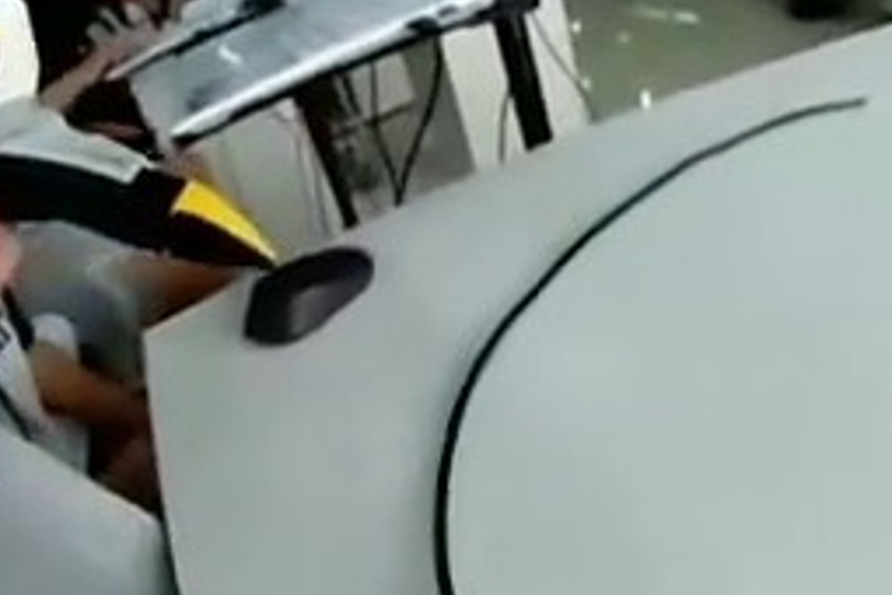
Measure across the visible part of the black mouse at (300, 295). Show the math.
Physical span: about 9.6 cm
Opposite edges: (245, 329), (368, 255)
Span in the image = sqrt((368 - 245)^2 + (329 - 255)^2) = 144 px
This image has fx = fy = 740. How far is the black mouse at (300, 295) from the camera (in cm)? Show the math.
Distance from the camera = focal length * physical span / span in the image = 740 * 9.6 / 144 = 49.3 cm
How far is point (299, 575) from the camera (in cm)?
31.7
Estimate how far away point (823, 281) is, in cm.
40.3
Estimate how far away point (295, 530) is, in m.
0.340
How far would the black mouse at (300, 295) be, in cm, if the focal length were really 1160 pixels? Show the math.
Distance from the camera = focal length * physical span / span in the image = 1160 * 9.6 / 144 = 77.3 cm
